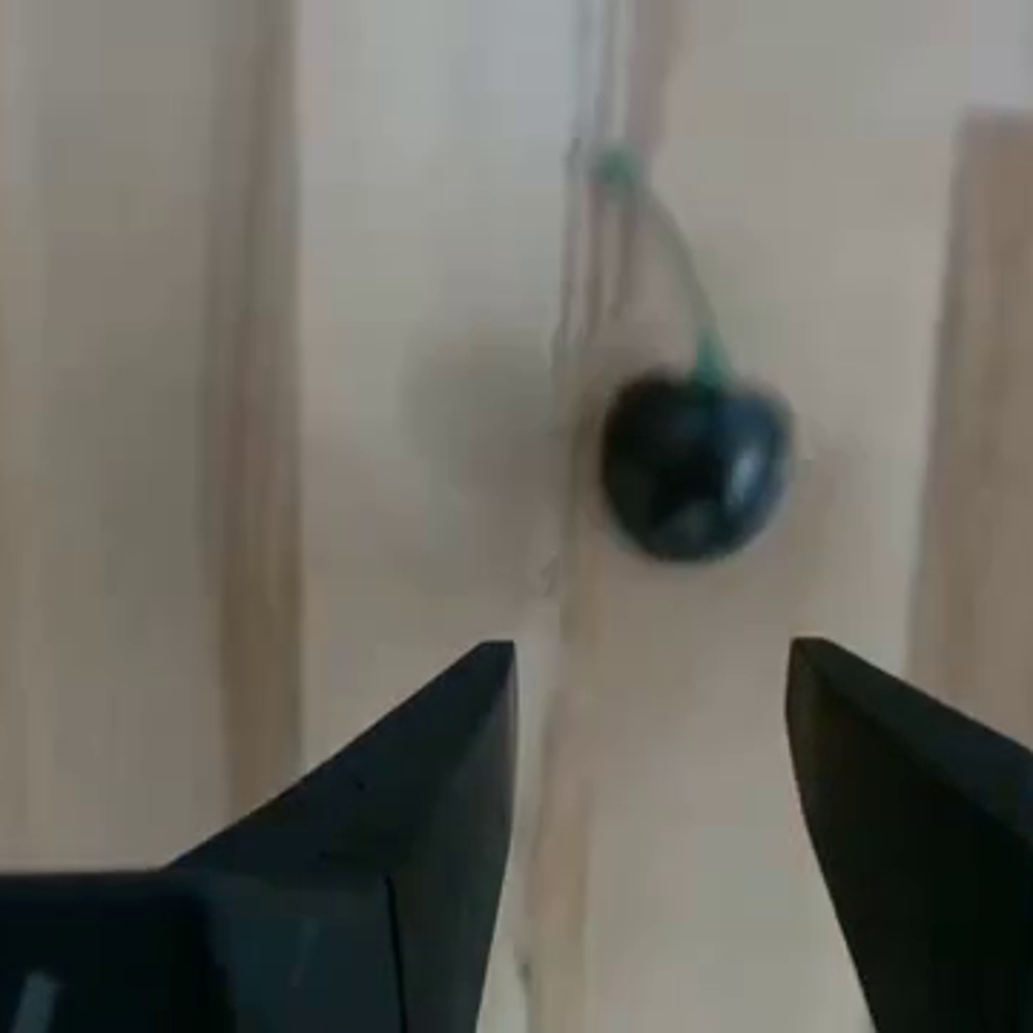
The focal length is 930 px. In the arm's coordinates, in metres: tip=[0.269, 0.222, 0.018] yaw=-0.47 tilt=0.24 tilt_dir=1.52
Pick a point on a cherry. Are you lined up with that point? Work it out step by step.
Cherry: pixel (695, 466)
Going straight down, the gripper lands at: (664, 636)
Offset right in the image ≈ 0.003 m
Offset up in the image ≈ 0.025 m
Image right, in the arm's axes = (cos(yaw), sin(yaw)) = (cos(-0.47), sin(-0.47)) = (0.892, -0.453)
Image up, in the arm's axes = (-sin(yaw), cos(yaw)) = (0.453, 0.892)
Move = offset right × image right + offset up × image up = 0.003 × (0.892, -0.453) + 0.025 × (0.453, 0.892) = (0.014, 0.021) m
Target = tip + move = (0.269, 0.222) + (0.014, 0.021) = (0.283, 0.243) m
Length of the move = √(0.014² + 0.021²) = 0.025 m
Lined up (within 0.02 m)? 0.025 ≥ 0.02, so no
